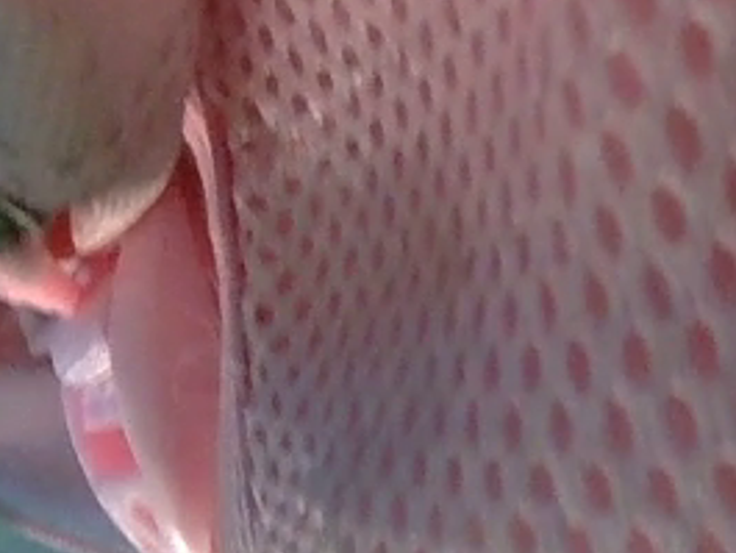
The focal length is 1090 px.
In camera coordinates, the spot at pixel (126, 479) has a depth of 12.1 centimetres.
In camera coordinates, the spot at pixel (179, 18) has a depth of 10.3 centimetres.
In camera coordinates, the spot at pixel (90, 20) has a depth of 9.8 centimetres.
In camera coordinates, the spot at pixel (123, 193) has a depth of 10.9 centimetres.
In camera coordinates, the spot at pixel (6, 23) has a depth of 9.5 centimetres.
